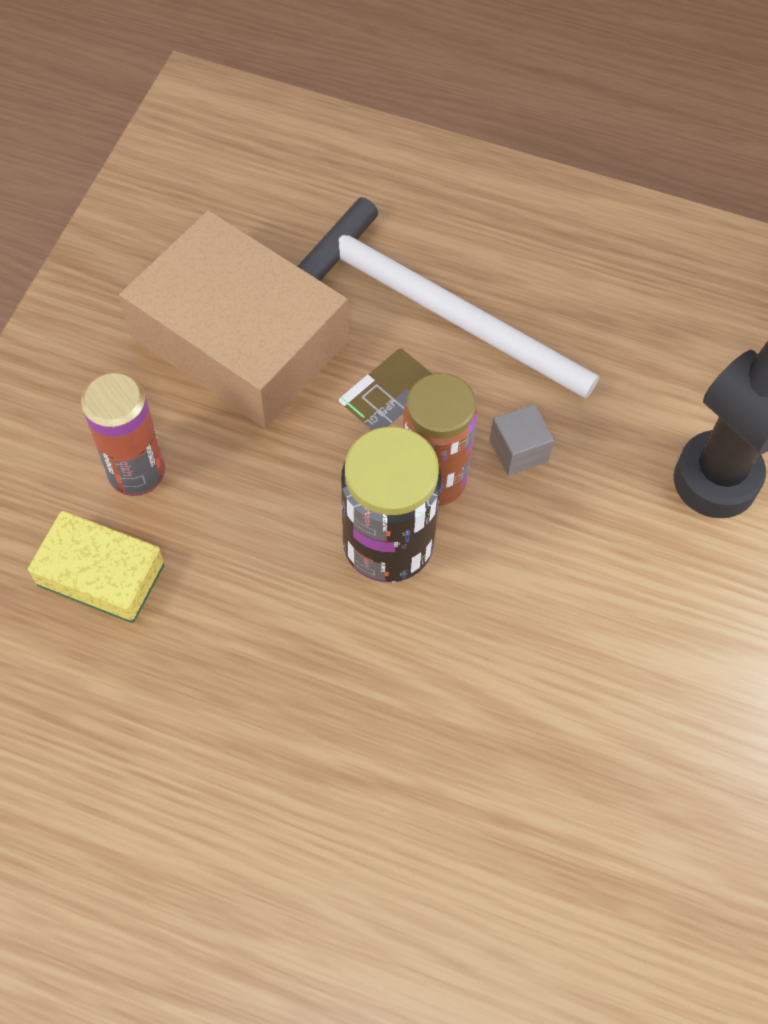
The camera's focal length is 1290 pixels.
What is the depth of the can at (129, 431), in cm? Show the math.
Real size ≈ 5.2 cm
Opposite edges: (95, 443), (153, 424)
Size in pixels = √((153 − 95)² + (443 − 424)²) = 61 px
Distance from the camera = focal length × real size / size in pixels = 1290 × 5.2 / 61 = 110.0 cm
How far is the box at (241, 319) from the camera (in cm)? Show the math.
Real size ≈ 18.6 cm
Opposite edges: (155, 260), (318, 372)
Size in pixels = √((318 − 155)² + (372 − 260)²) = 198 px
Distance from the camera = focal length × real size / size in pixels = 1290 × 18.6 / 198 = 121.2 cm
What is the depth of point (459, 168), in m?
1.367
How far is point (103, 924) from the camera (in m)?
1.015
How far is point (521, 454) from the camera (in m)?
1.170
